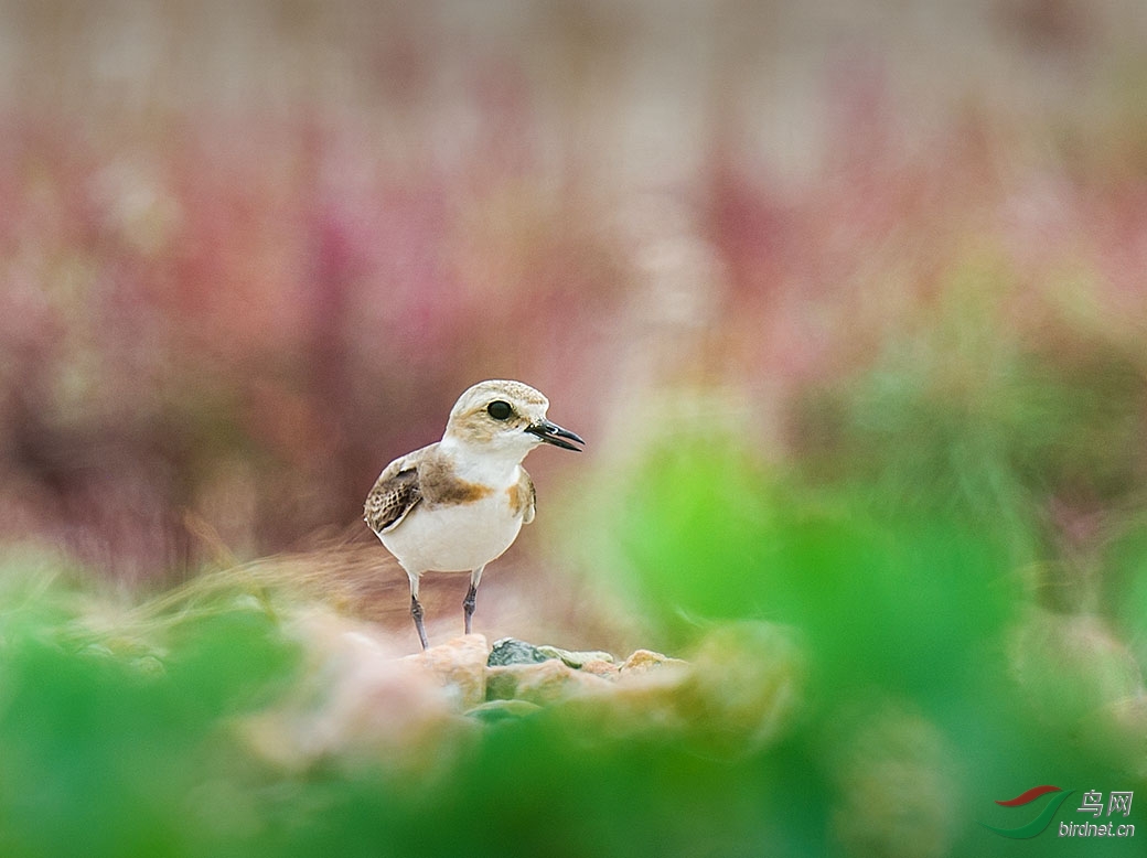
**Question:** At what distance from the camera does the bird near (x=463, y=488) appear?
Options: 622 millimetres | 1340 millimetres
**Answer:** 622 millimetres

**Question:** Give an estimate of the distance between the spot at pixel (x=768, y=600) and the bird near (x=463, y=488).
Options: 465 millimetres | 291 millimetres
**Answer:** 291 millimetres

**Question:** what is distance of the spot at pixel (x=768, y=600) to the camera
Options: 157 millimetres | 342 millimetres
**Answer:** 342 millimetres

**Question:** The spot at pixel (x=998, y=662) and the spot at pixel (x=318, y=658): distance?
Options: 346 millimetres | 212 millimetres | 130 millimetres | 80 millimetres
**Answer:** 130 millimetres

